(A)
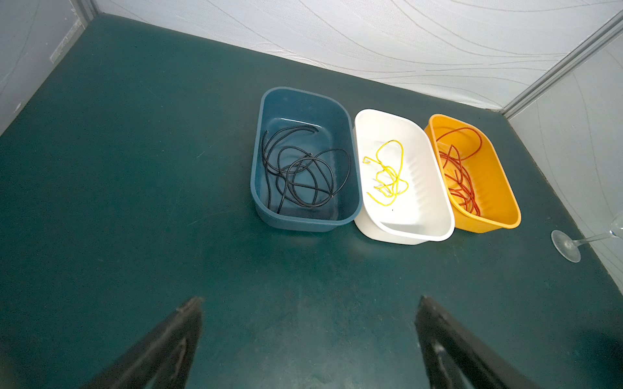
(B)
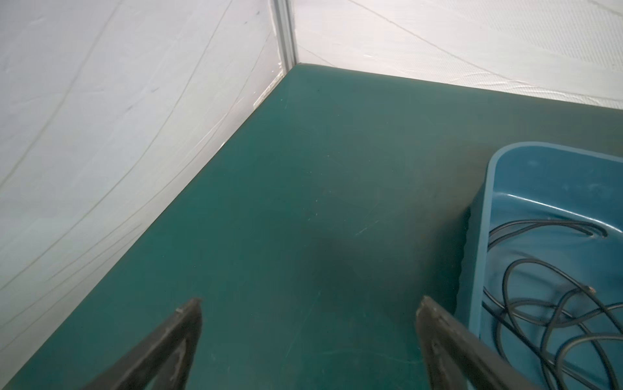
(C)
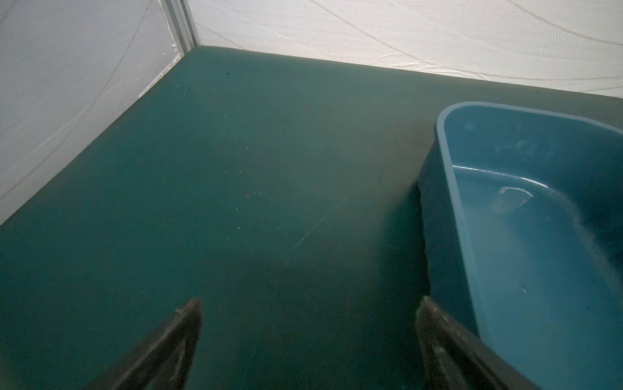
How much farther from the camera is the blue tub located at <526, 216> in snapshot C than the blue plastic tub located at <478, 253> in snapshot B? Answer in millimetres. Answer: 39mm
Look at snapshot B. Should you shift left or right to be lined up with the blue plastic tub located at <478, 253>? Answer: Right
